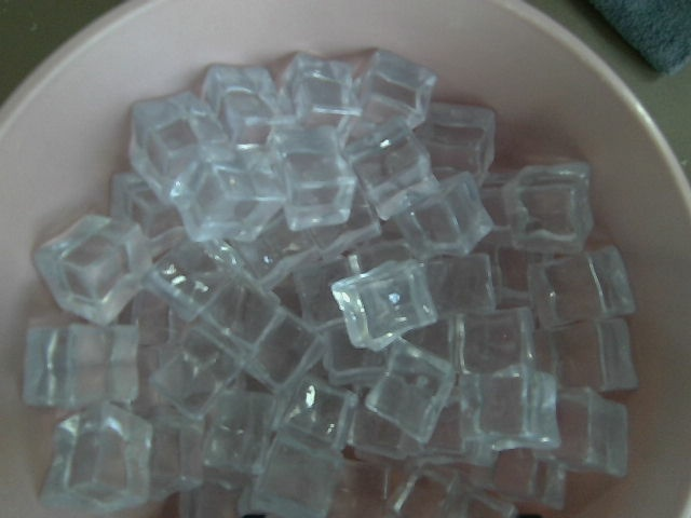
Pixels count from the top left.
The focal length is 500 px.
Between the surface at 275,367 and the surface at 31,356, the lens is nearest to the surface at 31,356.
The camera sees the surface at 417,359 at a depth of 6.4 inches.
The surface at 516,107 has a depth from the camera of 6.2 inches.
